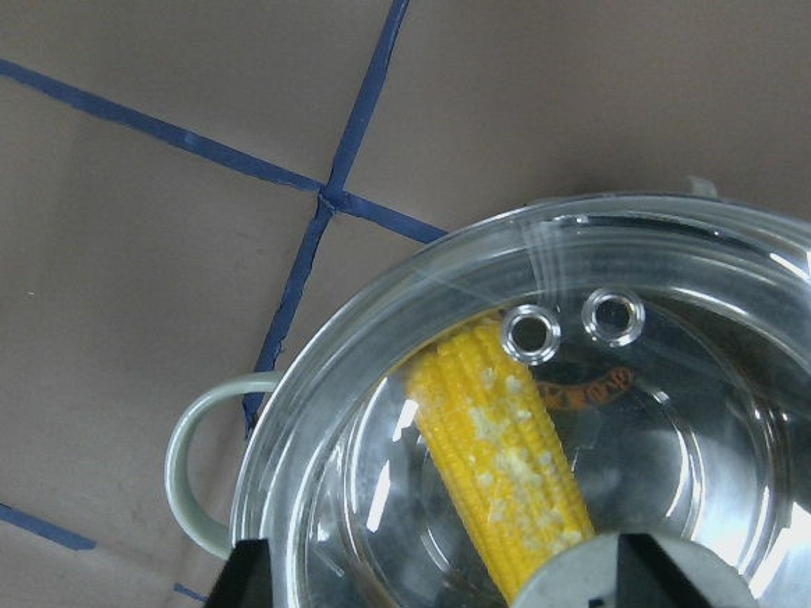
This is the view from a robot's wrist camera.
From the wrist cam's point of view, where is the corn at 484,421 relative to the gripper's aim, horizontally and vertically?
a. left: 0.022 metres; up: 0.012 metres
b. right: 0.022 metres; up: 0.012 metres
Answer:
b
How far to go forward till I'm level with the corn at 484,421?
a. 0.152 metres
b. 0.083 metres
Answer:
b
